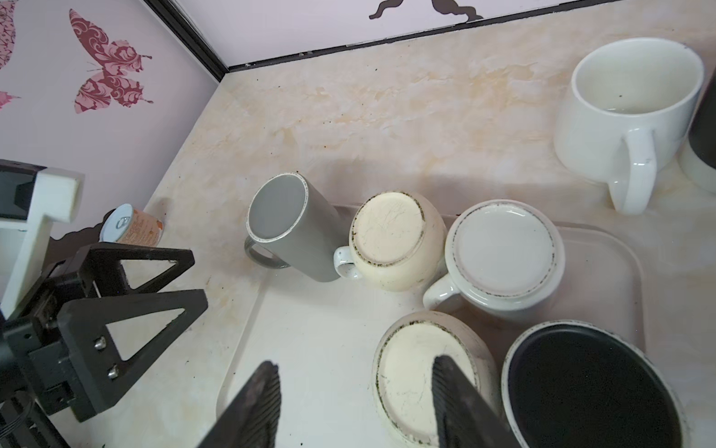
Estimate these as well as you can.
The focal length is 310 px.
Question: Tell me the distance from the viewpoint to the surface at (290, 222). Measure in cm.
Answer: Close to 28.7 cm.

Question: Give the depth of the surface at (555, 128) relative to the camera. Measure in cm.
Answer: About 33.9 cm from the camera.

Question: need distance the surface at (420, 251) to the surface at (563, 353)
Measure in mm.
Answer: About 106 mm.

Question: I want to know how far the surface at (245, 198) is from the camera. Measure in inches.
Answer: Estimated at 20.2 in.

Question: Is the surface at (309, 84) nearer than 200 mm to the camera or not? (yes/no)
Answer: No

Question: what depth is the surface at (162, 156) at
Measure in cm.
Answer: Roughly 71.4 cm from the viewpoint.

